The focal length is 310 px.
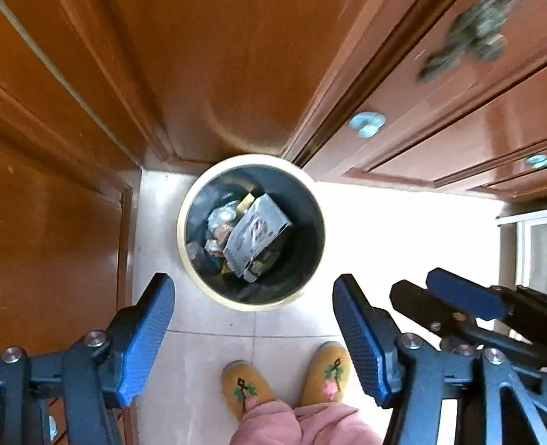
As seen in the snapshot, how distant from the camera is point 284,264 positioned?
0.622 metres

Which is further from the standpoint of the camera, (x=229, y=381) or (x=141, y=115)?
(x=229, y=381)

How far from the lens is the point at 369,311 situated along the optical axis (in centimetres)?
9.4

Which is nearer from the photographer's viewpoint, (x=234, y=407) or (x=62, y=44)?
(x=62, y=44)

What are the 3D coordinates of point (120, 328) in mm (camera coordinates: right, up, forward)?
(-45, -33, 80)

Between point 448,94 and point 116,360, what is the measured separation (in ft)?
1.129

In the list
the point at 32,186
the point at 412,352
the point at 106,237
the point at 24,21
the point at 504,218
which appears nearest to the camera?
the point at 412,352

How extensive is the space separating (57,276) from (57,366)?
29.2cm

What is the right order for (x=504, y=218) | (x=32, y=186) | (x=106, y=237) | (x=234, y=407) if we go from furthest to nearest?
(x=504, y=218), (x=234, y=407), (x=106, y=237), (x=32, y=186)

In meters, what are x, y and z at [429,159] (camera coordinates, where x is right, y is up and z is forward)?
(0.280, 0.106, 0.485)

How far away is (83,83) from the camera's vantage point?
25.9 cm

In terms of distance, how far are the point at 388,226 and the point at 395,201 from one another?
70 mm

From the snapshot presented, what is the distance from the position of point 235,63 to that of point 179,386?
693 mm

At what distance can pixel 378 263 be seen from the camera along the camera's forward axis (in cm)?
74.5

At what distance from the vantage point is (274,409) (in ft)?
1.863

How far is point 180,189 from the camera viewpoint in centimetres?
67.1

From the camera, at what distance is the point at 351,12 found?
16.2 cm

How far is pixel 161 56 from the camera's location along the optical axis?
0.741 feet

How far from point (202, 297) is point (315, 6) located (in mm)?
620

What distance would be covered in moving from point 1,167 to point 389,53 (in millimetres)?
326

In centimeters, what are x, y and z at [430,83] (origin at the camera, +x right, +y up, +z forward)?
(14.1, 11.8, 22.1)

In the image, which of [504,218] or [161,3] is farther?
[504,218]

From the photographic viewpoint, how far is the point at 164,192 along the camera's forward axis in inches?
26.09
